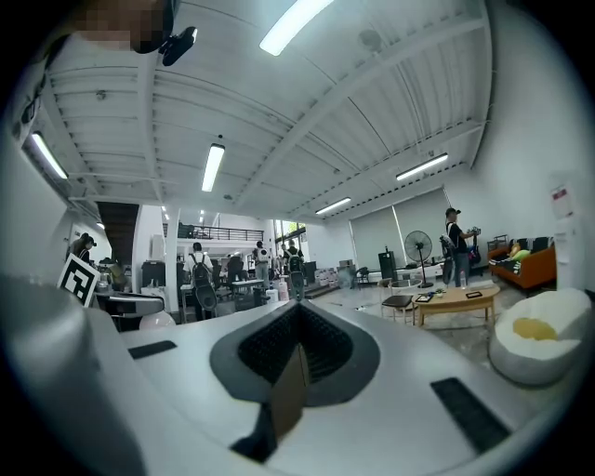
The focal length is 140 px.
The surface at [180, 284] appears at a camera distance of 108.2in.
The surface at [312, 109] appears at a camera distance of 59.1in.
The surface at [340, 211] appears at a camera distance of 222.1in.
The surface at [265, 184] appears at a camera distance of 127.9in.
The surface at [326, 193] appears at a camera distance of 153.8in.
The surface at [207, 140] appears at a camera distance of 68.6in.
